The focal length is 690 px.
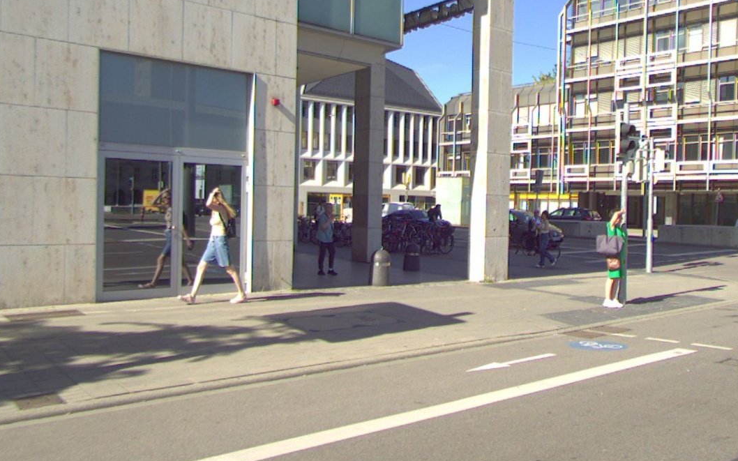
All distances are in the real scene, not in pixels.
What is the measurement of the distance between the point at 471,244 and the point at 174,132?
290 inches

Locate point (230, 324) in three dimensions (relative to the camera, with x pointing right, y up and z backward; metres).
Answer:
(-1.74, -1.14, -8.86)

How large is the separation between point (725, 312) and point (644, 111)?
146 feet

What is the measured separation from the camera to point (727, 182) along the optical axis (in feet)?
158

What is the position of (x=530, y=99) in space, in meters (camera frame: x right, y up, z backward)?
(15.39, 11.98, -65.00)

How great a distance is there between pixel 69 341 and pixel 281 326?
2.45m

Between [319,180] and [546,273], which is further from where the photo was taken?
[319,180]

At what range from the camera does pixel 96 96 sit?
10.1m

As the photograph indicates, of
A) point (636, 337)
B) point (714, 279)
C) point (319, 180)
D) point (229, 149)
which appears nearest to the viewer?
point (636, 337)

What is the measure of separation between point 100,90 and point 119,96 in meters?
0.27

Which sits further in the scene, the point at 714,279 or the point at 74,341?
the point at 714,279

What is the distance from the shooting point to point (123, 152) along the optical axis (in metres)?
10.4

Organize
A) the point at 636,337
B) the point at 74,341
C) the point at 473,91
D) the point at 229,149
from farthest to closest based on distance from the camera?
the point at 473,91 > the point at 229,149 > the point at 636,337 > the point at 74,341

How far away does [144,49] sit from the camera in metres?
10.5

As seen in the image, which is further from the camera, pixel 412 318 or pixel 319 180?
pixel 319 180

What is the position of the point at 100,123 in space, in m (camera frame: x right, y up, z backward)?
(-3.90, 1.51, -10.23)

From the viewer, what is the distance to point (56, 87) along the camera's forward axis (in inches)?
384

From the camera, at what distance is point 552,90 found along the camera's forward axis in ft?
206

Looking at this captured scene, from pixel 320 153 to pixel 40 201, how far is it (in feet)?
222

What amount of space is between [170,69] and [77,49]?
1.38m

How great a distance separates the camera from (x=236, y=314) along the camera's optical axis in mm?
9542

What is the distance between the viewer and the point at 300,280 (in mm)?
13698

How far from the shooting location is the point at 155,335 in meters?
8.14
